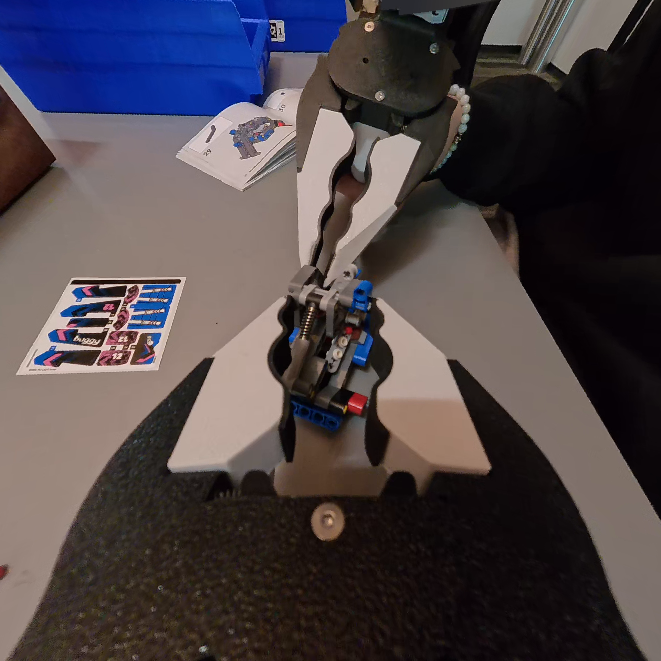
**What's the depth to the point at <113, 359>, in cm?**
18.0 cm.

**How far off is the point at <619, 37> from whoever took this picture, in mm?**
590 mm.

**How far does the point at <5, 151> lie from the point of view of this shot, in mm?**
243 mm.

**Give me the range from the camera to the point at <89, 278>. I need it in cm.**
21.4 cm.

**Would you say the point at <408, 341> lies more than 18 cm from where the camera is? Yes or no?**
No.

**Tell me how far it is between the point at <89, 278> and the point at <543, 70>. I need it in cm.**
399.5 cm.

